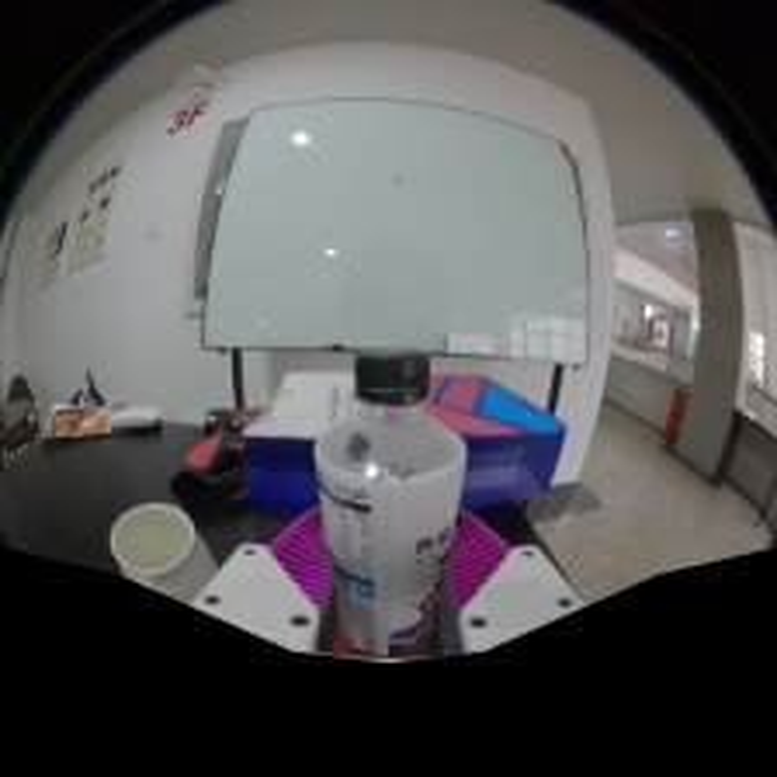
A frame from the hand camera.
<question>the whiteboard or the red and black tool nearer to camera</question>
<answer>The red and black tool.</answer>
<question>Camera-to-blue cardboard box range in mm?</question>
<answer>Approx. 351 millimetres.</answer>
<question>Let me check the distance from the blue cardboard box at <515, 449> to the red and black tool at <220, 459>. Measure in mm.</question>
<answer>Approx. 388 millimetres.</answer>
